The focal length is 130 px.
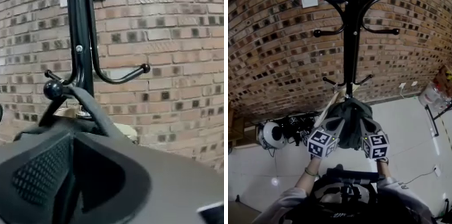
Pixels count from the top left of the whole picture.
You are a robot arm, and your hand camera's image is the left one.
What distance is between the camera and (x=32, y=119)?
0.752 m

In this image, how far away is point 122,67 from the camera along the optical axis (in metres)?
0.630

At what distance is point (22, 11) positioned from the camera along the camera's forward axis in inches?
19.30

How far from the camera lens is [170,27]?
56.1 cm

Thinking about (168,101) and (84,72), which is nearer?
(84,72)

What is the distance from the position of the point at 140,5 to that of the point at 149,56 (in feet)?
0.825

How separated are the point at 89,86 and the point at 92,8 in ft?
0.512

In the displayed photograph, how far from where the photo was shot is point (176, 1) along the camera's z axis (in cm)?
51.1

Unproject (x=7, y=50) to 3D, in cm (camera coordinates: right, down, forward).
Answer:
(-61.3, -33.2, 58.1)

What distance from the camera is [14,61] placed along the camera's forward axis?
608 millimetres

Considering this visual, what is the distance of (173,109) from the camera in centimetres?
71.3

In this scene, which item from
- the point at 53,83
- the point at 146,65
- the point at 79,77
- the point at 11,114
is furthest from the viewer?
the point at 11,114

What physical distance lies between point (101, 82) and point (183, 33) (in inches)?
18.77

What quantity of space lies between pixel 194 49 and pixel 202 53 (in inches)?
2.21

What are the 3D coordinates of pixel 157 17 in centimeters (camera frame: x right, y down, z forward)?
(24.3, -42.6, 54.2)

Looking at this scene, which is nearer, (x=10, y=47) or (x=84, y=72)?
(x=84, y=72)

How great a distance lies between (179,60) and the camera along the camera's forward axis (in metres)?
0.622
